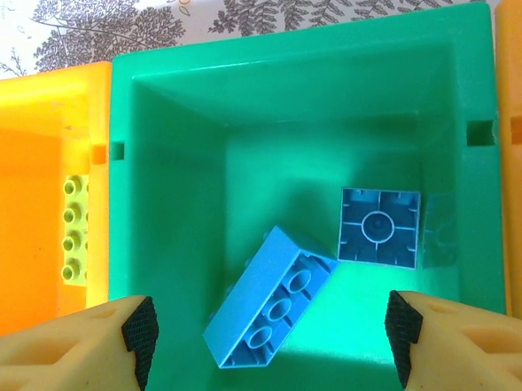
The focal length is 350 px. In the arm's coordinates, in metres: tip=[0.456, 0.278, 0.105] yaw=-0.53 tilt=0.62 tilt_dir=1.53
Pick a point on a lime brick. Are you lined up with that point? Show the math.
Lime brick: pixel (74, 228)
Spot straight below the gripper: (316, 270)
Gap right in the picture ≈ -0.139 m
Gap up in the picture ≈ 0.019 m
Picture right, in the arm's axes = (cos(yaw), sin(yaw)) = (cos(-0.53), sin(-0.53)) = (0.863, -0.506)
Picture up, in the arm's axes = (-sin(yaw), cos(yaw)) = (0.506, 0.863)
Move = gap right · picture right + gap up · picture up = -0.139 · (0.863, -0.506) + 0.019 · (0.506, 0.863) = (-0.110, 0.087) m
Target = tip + move = (0.456, 0.278) + (-0.110, 0.087) = (0.346, 0.365) m
Length of the move = √((-0.110)² + 0.087²) = 0.140 m
Lined up (within 0.02 m)? 0.140 ≥ 0.02, so no
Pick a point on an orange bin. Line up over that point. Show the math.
Orange bin: pixel (26, 186)
Spot straight below the gripper: (316, 270)
Gap right in the picture ≈ -0.172 m
Gap up in the picture ≈ 0.045 m
Picture right, in the arm's axes = (cos(yaw), sin(yaw)) = (cos(-0.53), sin(-0.53)) = (0.863, -0.506)
Picture up, in the arm's axes = (-sin(yaw), cos(yaw)) = (0.506, 0.863)
Move = gap right · picture right + gap up · picture up = -0.172 · (0.863, -0.506) + 0.045 · (0.506, 0.863) = (-0.126, 0.126) m
Target = tip + move = (0.456, 0.278) + (-0.126, 0.126) = (0.330, 0.404) m
Length of the move = √((-0.126)² + 0.126²) = 0.178 m
Lined up already (within 0.02 m)? 0.178 ≥ 0.02, so no
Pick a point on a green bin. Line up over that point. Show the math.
Green bin: pixel (123, 186)
Spot straight below the gripper: (316, 270)
Gap right in the picture ≈ -0.055 m
Gap up in the picture ≈ 0.036 m
Picture right, in the arm's axes = (cos(yaw), sin(yaw)) = (cos(-0.53), sin(-0.53)) = (0.863, -0.506)
Picture up, in the arm's axes = (-sin(yaw), cos(yaw)) = (0.506, 0.863)
Move = gap right · picture right + gap up · picture up = -0.055 · (0.863, -0.506) + 0.036 · (0.506, 0.863) = (-0.029, 0.059) m
Target = tip + move = (0.456, 0.278) + (-0.029, 0.059) = (0.427, 0.337) m
Length of the move = √((-0.029)² + 0.059²) = 0.066 m
Lined up already (within 0.02 m)? 0.066 ≥ 0.02, so no
